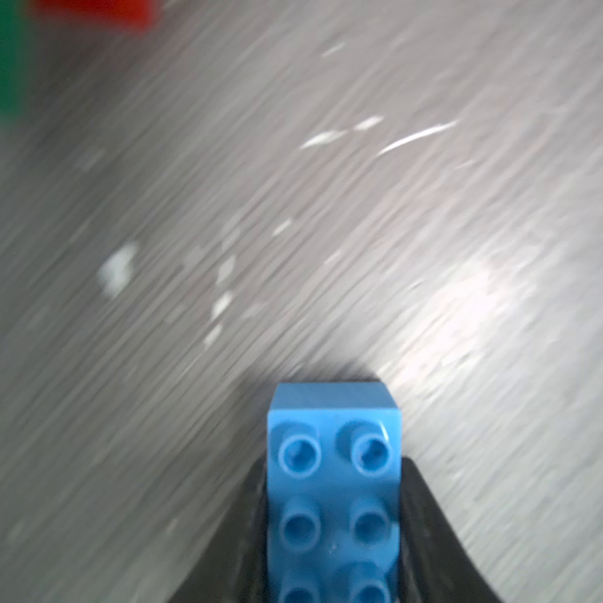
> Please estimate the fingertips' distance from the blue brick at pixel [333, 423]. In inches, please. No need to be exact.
1 inch
